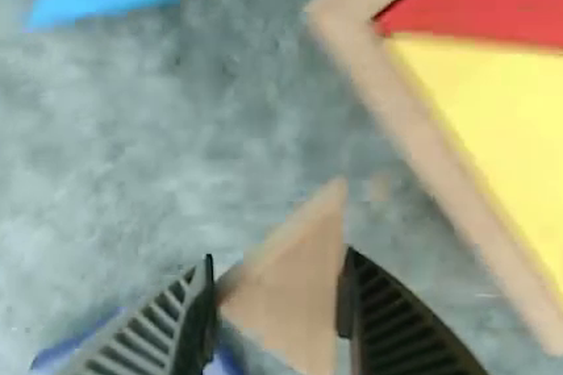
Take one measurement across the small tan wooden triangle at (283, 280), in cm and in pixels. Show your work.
Real size ≈ 2.4 cm
Edge pixels: (222, 276), (337, 285)
Size in the image = √((337 - 222)² + (285 - 276)²) = 115 px
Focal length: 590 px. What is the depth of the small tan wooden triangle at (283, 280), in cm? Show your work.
Depth = focal length × real size / size in the image = 590 × 2.4 / 115 = 12.3 cm
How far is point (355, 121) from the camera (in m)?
0.145
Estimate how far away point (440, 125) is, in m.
0.138
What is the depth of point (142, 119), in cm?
14.3
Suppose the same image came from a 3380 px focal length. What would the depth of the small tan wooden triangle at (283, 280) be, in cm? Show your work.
Depth = focal length × real size / size in the image = 3380 × 2.4 / 115 = 70.5 cm
